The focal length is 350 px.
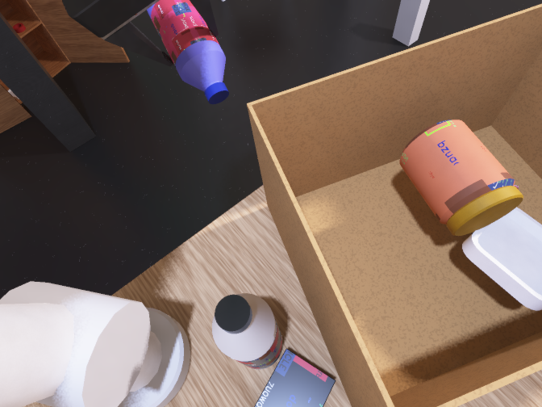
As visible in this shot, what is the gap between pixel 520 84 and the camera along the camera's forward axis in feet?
1.652

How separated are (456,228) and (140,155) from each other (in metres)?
1.404

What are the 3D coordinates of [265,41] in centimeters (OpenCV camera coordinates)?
(-2.9, -84.9, 182.2)

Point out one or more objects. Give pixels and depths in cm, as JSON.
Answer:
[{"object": "tray", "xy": [523, 258], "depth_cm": 41.7}, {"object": "bottle", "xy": [191, 47], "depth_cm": 43.4}]

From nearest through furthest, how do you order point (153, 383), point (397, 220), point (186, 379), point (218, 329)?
point (218, 329) < point (153, 383) < point (186, 379) < point (397, 220)

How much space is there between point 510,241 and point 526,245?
21 mm

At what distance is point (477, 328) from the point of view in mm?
434

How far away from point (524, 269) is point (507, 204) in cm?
10.0

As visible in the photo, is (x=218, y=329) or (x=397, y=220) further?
(x=397, y=220)

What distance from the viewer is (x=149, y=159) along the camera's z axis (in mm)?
1506

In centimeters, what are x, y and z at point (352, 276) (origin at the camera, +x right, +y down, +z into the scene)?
(11.2, 10.1, 47.9)

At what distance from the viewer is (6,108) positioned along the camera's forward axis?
1.607 meters

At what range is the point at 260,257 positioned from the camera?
508mm

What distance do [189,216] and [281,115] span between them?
40.62 inches

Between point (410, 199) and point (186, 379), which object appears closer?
point (186, 379)

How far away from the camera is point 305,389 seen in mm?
397

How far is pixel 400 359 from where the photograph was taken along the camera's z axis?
425 mm

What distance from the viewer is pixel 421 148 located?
0.395m
